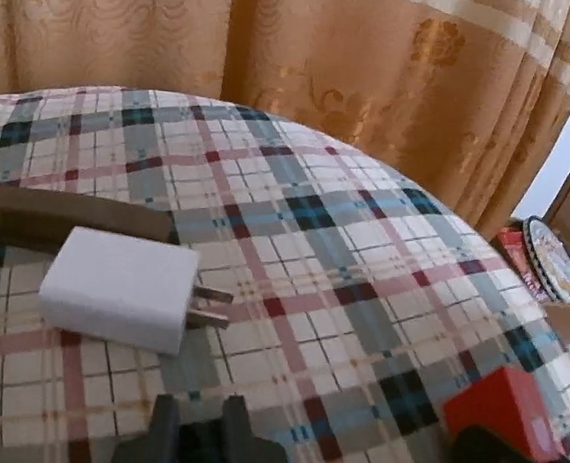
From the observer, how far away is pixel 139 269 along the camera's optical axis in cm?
13.4

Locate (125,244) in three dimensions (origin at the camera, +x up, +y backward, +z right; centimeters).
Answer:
(-0.4, -14.1, -5.8)

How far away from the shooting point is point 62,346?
125 millimetres

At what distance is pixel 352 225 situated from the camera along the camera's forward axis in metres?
0.214

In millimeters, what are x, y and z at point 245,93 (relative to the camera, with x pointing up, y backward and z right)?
(145, -403, -35)

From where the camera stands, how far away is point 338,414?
0.133 meters

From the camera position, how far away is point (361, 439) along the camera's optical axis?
127 mm

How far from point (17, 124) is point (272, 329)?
0.705 feet

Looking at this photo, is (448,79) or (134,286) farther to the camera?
(448,79)

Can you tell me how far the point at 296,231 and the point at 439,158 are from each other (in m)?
0.460

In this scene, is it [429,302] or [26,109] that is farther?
[26,109]

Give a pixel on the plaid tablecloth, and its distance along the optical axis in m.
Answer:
(342, 266), 0.191 m

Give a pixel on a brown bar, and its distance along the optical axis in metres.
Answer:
[66, 216], 0.145 metres

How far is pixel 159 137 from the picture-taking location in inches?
9.34

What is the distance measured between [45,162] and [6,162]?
0.027 meters

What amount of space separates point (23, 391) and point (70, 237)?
6.0 cm

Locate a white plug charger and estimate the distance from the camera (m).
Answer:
[118, 292], 0.125 m

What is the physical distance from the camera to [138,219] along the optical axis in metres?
0.153

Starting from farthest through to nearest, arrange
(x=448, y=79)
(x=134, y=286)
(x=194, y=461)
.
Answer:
(x=448, y=79), (x=134, y=286), (x=194, y=461)

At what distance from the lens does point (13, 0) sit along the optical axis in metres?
0.236

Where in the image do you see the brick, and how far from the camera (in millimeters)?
(503, 410), 116 millimeters
